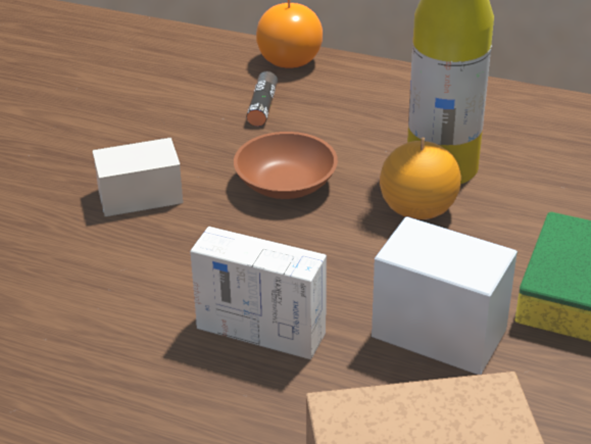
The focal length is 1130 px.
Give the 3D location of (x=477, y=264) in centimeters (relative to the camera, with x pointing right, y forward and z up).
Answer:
(11.7, 73.1, -2.8)

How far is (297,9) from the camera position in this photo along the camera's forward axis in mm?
1046

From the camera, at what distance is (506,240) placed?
0.864m

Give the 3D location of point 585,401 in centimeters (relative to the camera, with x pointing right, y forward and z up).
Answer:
(18.6, 73.3, -11.5)

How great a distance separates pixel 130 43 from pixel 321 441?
58.8cm

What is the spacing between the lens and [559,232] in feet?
2.686

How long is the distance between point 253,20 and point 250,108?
52.9 cm

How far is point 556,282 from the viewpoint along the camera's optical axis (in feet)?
2.544

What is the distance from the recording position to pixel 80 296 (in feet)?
2.688

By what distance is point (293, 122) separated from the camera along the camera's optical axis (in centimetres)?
99.8

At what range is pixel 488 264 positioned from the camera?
2.397 feet

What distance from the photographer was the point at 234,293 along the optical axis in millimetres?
756

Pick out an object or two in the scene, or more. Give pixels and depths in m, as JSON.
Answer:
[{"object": "battery", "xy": [261, 99], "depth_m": 0.996}, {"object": "bottle", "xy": [453, 41], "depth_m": 0.840}, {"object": "block", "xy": [138, 177], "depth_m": 0.880}]

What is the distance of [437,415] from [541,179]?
329mm
